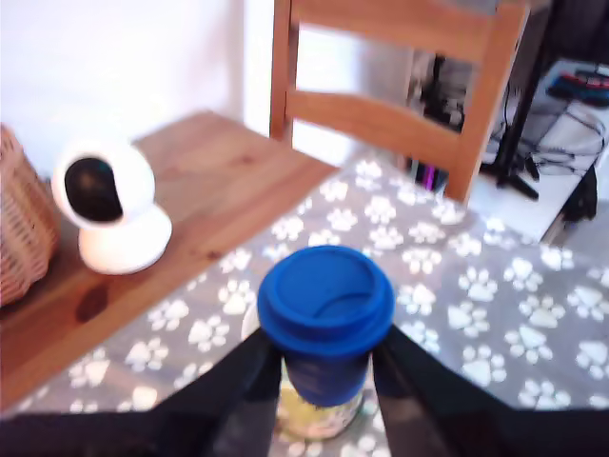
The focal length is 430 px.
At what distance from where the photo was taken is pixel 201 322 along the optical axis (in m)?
0.339

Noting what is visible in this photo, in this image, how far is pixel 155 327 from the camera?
1.103ft

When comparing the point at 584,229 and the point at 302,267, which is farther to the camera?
the point at 584,229

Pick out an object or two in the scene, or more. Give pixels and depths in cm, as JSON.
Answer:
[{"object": "blue capsule", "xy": [325, 309], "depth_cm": 9.9}]

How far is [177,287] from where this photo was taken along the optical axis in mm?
369

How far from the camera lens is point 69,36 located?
1.586ft

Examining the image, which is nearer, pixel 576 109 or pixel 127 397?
pixel 127 397

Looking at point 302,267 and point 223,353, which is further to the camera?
point 223,353

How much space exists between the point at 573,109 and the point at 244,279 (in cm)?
120.8

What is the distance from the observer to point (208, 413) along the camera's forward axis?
0.255ft

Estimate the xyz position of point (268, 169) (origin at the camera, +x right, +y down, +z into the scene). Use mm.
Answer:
(-40, -69, 502)

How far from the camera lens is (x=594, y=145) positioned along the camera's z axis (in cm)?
106.4

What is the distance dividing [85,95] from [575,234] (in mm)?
1175

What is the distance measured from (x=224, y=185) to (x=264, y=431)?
39.5 centimetres

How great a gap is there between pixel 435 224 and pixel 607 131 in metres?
0.979

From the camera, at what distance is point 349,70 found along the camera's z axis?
2.813ft

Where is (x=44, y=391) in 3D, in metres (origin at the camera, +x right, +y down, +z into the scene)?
(-0.178, 0.112, 0.299)

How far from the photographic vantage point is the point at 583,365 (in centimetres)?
30.2
